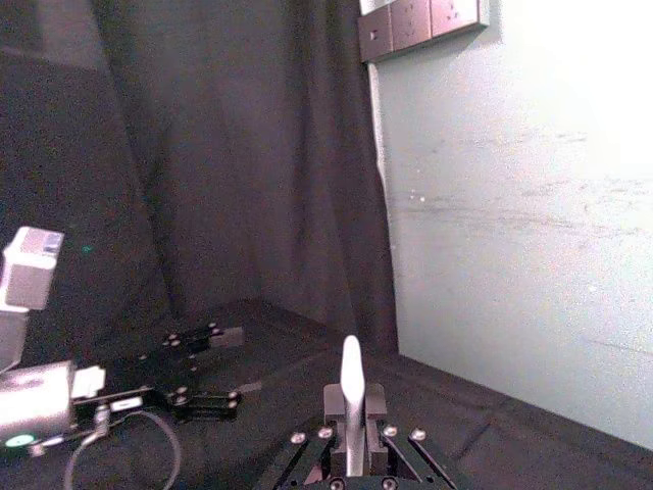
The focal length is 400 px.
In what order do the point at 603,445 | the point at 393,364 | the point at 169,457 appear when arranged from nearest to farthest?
the point at 603,445, the point at 169,457, the point at 393,364

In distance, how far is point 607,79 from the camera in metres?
0.567

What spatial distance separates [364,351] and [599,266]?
1.298 ft

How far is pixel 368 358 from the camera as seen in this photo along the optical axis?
0.578m

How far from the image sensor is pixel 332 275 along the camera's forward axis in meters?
0.934

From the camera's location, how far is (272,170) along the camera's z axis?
851 millimetres

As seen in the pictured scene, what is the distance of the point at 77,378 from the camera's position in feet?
1.122

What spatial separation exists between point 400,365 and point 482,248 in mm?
339

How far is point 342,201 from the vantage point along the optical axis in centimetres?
90.2

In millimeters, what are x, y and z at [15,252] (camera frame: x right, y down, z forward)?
(-199, 4, 256)

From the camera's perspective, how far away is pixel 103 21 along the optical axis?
0.662 meters

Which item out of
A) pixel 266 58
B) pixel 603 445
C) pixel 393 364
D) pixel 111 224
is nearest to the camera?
pixel 603 445

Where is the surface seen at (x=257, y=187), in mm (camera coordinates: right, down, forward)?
(-144, -123, 847)

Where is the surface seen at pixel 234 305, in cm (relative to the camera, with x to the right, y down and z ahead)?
(-19.7, 12.9, 86.4)

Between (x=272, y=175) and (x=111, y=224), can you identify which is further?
(x=272, y=175)

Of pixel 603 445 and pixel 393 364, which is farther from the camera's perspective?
pixel 393 364

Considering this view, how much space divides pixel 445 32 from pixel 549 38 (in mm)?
165

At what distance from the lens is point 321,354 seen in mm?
606

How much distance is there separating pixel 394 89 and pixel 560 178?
1.230ft

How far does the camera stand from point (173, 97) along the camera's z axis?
2.413 ft

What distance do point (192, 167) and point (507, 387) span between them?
0.760m

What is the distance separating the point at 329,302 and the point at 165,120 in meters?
0.516

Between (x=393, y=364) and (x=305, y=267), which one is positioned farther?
(x=305, y=267)
